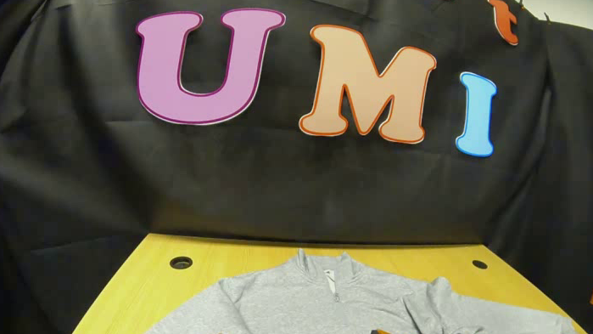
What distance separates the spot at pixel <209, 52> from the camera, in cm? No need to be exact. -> 51 centimeters
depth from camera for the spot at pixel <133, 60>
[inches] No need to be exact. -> 19 inches
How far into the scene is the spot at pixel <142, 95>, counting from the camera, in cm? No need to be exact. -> 52 centimeters
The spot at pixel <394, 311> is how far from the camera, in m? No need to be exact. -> 0.43 meters
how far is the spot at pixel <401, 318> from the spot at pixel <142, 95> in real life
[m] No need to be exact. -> 0.75 meters
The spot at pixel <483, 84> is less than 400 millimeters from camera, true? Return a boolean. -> False
